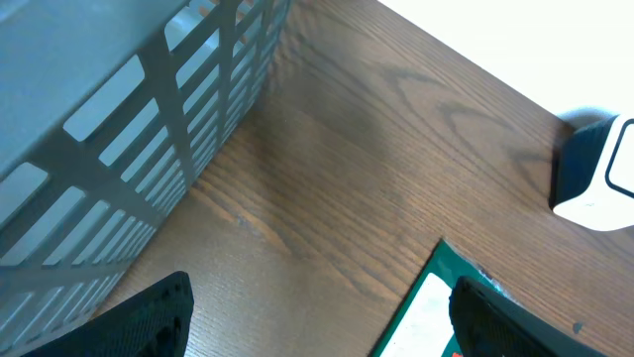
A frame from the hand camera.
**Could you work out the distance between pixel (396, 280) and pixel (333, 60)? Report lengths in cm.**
26.6

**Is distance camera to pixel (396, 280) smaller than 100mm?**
No

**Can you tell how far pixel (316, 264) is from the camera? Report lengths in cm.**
32.1

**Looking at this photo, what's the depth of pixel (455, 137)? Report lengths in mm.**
410

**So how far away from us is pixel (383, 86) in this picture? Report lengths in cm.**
40.4

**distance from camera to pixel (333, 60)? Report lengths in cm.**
39.5

